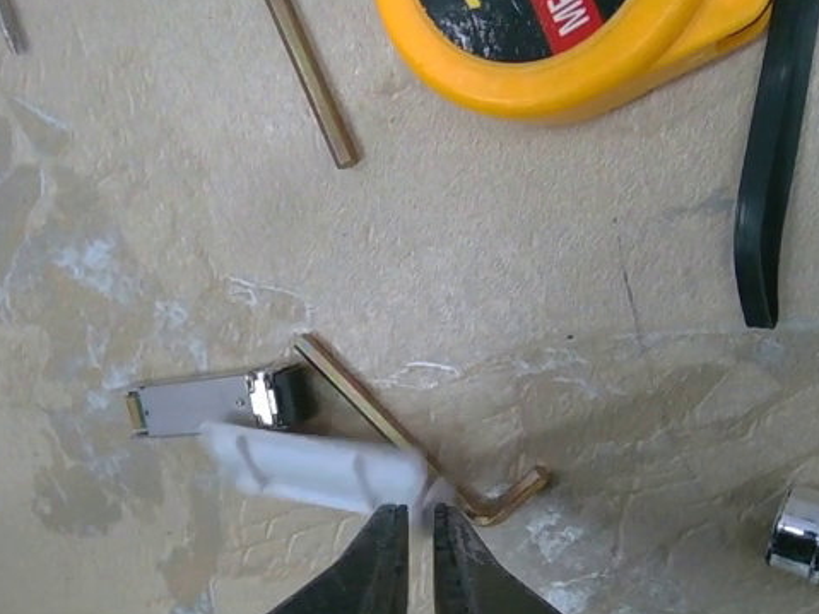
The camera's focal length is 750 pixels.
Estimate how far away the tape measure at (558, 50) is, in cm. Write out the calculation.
Real size: about 5.4 cm
Opposite edges: (399, 50), (732, 50)
Size in the image = 732 - 399 = 333 px
Depth = focal length * real size / size in the image = 750 * 5.4 / 333 = 12.2 cm
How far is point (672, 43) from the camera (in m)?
0.109
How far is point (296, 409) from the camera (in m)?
0.166
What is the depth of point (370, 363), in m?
0.166
